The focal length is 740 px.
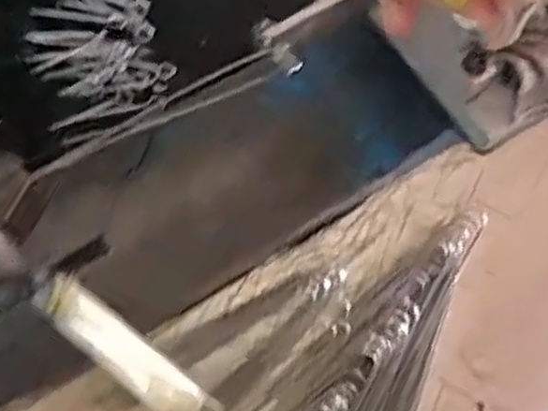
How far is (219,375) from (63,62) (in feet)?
0.700

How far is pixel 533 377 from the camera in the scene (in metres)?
0.434

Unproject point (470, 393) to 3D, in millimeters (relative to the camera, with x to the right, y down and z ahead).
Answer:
(112, 107, 427)

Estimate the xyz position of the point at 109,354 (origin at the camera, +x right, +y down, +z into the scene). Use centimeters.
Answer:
(-6.8, 6.1, 30.1)

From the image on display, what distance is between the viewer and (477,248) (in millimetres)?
456

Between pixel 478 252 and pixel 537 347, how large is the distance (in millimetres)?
64

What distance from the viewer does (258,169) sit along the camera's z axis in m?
0.433

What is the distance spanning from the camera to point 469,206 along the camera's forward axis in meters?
0.466

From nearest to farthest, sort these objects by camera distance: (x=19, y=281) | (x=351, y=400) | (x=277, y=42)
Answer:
(x=19, y=281) < (x=277, y=42) < (x=351, y=400)

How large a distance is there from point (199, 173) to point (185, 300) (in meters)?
0.075

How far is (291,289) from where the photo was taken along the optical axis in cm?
44.2

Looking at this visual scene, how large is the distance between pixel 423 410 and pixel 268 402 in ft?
0.291

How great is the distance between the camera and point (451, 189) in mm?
471

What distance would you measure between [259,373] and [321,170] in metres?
0.122

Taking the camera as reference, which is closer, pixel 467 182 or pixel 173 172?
pixel 173 172

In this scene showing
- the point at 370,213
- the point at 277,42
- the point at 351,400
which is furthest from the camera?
the point at 370,213

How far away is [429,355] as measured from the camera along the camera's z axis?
43.5cm

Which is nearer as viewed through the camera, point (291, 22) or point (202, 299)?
point (291, 22)

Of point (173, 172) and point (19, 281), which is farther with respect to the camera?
point (173, 172)

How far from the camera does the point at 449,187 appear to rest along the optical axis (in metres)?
0.473

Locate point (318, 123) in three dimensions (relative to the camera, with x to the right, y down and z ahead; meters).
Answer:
(0.025, -0.048, 0.429)

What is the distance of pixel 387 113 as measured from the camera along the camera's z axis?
42.7 cm
